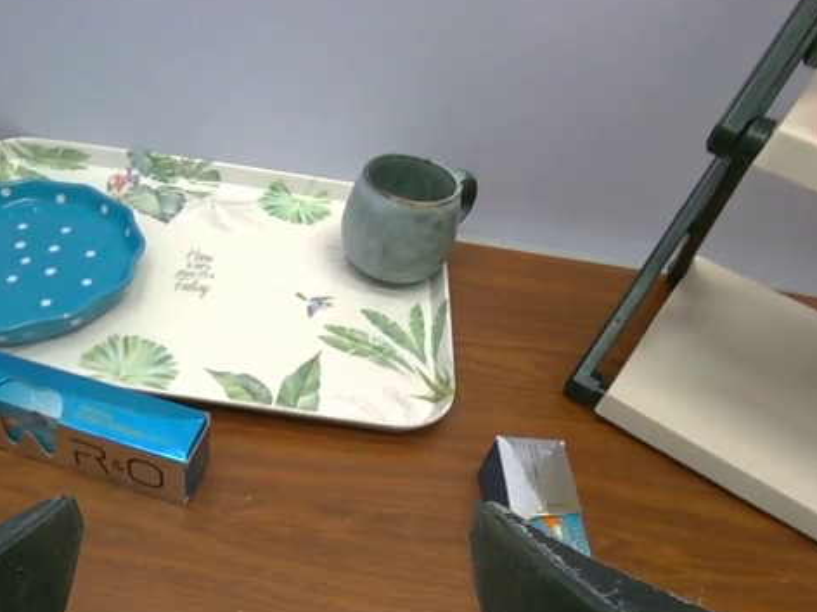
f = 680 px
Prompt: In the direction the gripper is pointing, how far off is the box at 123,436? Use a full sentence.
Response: Moving straight along its axis, the tool tip reaches the level of the box at 123,436 after 175 millimetres.

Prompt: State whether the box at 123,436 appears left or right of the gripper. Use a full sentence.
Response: Horizontally, the box at 123,436 is offset from the gripper to the left.

